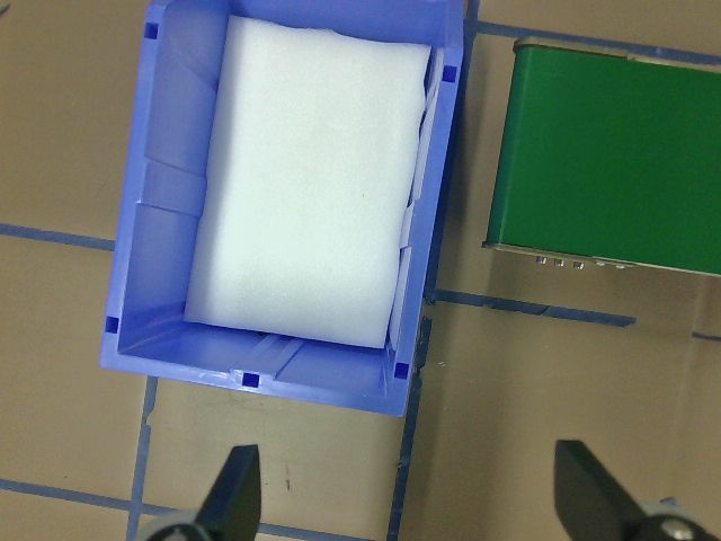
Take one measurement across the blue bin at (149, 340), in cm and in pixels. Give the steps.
True span ≈ 19.8 cm
Edges: (128, 165), (434, 208)
Span in the image = √((434 - 128)² + (208 - 165)²) = 309 px
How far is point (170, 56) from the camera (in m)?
0.350
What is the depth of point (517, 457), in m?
0.470
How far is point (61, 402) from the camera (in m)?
0.485
